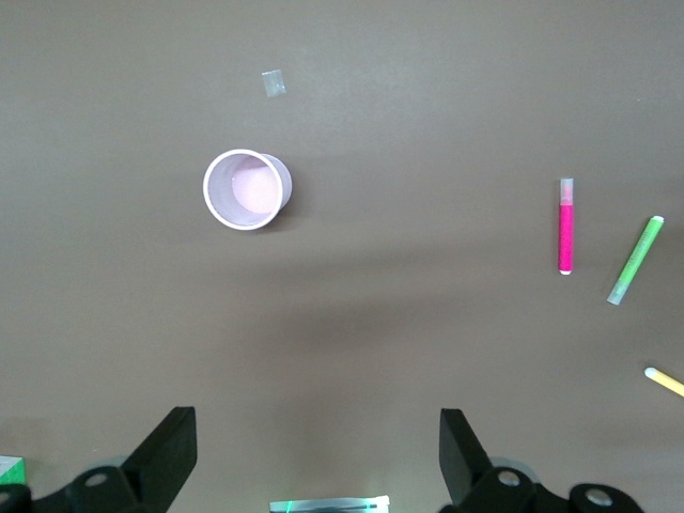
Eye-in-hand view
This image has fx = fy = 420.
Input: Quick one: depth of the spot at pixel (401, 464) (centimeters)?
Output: Close to 65.4 centimeters.
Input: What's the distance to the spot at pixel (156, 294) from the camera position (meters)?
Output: The camera is 0.596 meters from the spot at pixel (156, 294).
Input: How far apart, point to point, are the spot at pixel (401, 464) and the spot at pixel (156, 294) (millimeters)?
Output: Just about 457 millimeters.
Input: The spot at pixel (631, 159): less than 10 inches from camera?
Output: No.
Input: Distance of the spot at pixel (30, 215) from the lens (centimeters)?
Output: 57.3 centimeters from the camera.
